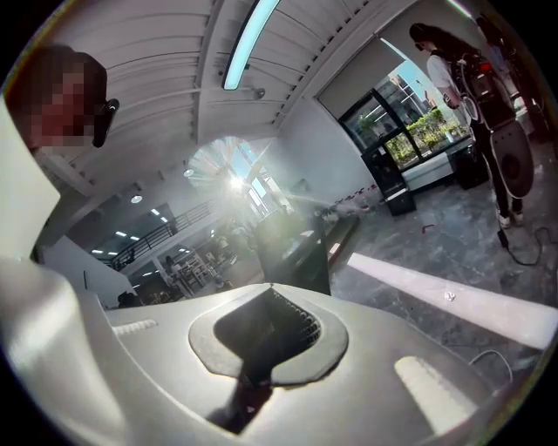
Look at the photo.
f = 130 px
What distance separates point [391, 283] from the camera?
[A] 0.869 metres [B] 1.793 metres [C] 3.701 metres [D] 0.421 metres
[A] 0.869 metres
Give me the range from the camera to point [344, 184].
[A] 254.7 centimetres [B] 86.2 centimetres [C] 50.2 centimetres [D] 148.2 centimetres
[A] 254.7 centimetres
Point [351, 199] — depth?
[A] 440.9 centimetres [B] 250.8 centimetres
[B] 250.8 centimetres
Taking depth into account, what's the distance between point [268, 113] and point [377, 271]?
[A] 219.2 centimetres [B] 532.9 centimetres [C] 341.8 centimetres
[C] 341.8 centimetres
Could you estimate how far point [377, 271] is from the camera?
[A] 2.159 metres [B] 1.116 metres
[B] 1.116 metres
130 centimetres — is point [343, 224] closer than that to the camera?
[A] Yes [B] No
[B] No
